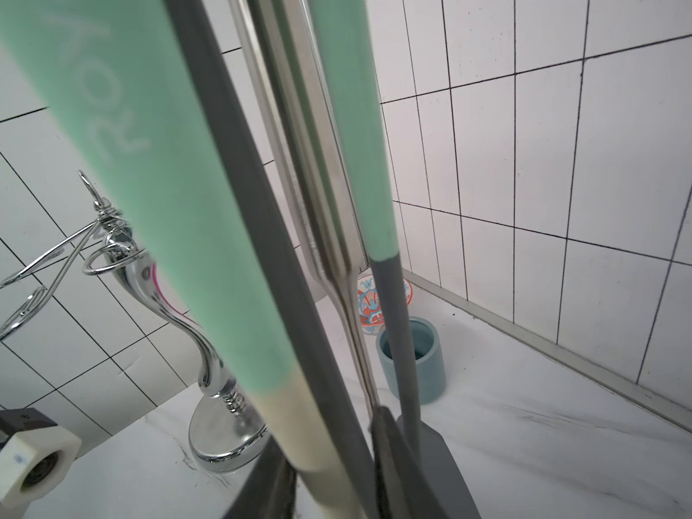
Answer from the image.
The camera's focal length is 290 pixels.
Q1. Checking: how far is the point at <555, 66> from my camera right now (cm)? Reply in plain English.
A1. The point at <555, 66> appears at a camera distance of 27 centimetres.

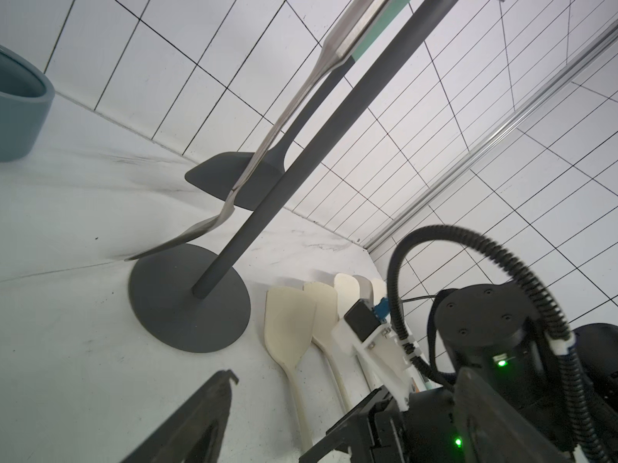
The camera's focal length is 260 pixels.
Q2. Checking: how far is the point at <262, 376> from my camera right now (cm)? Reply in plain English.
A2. The point at <262, 376> appears at a camera distance of 31 centimetres.

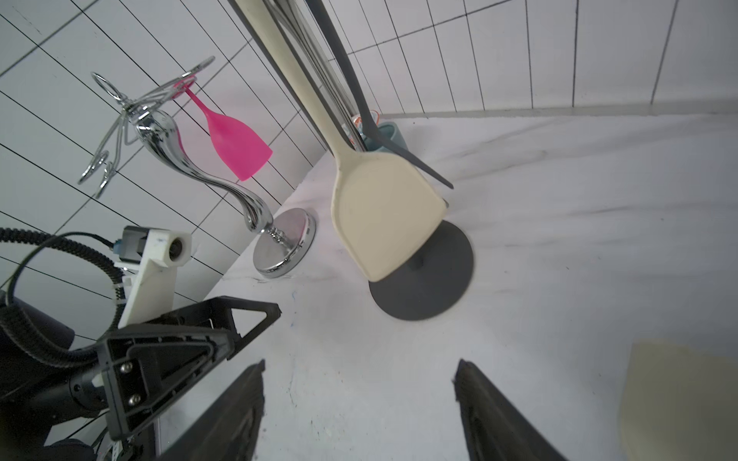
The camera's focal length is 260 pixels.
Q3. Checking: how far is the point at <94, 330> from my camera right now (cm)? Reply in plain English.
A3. The point at <94, 330> appears at a camera distance of 53 centimetres.

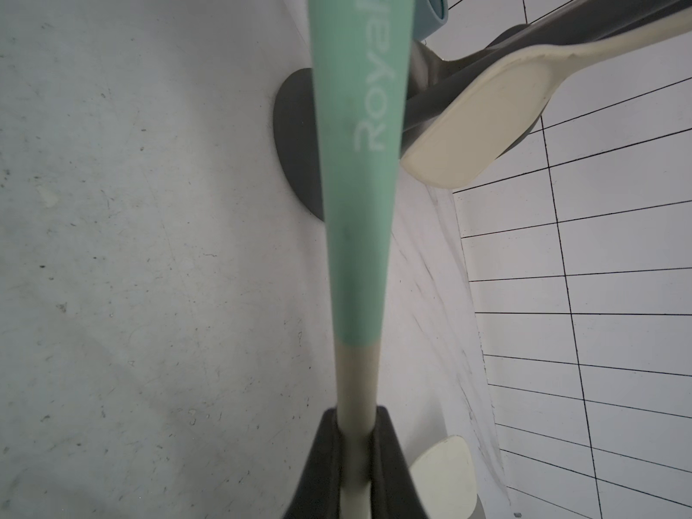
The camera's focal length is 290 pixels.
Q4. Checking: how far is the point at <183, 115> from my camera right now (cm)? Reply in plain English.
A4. The point at <183, 115> appears at a camera distance of 18 centimetres.

